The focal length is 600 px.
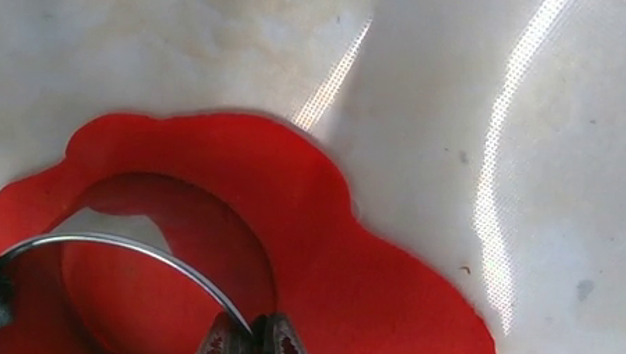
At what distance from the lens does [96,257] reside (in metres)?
0.157

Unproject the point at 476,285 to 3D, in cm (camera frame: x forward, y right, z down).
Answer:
(14.9, 4.0, 2.7)

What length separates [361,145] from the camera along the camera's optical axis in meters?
0.140

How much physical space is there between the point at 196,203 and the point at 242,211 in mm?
12

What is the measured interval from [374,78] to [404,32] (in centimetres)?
1.1

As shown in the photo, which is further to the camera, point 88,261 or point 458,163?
point 88,261

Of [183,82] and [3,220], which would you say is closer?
[183,82]

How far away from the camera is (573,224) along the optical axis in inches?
5.44

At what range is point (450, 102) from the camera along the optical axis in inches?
5.22

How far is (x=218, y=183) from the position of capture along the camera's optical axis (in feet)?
0.492

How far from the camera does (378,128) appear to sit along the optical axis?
13.8 cm

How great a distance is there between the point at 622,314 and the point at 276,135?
93 mm

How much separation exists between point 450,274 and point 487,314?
0.015 meters

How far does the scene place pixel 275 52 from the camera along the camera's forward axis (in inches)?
5.32

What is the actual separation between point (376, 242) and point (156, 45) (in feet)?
0.229

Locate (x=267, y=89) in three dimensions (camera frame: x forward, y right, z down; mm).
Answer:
(139, -11, -20)

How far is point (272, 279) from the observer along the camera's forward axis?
15.5 centimetres

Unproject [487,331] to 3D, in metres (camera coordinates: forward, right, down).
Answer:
(0.151, 0.044, 0.039)

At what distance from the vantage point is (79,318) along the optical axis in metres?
0.163
